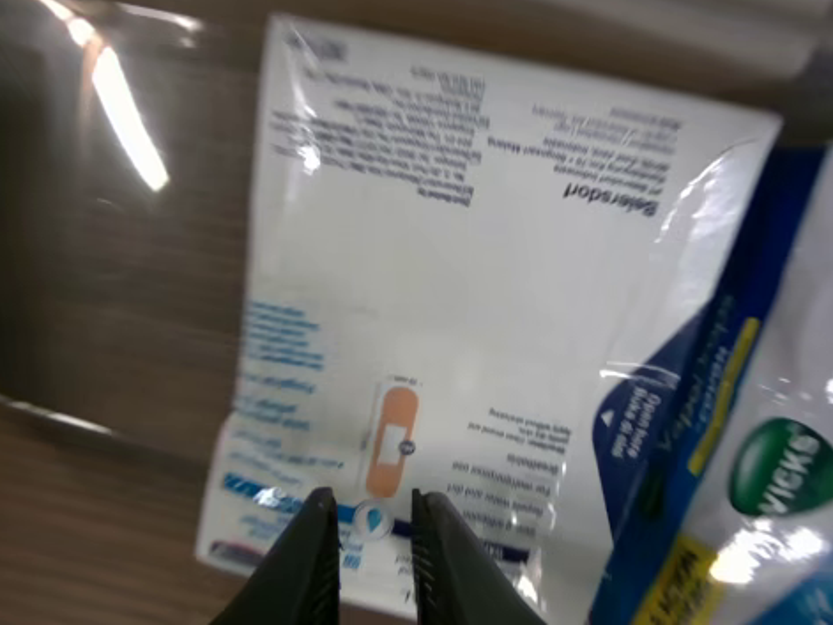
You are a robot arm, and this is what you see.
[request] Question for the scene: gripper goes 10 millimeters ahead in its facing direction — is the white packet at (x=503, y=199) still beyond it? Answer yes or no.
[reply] Yes.
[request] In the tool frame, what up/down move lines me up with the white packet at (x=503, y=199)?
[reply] Up 47 millimeters.
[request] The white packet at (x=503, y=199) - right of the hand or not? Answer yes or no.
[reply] Yes.
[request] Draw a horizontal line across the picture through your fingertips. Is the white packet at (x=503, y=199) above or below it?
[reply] Above.
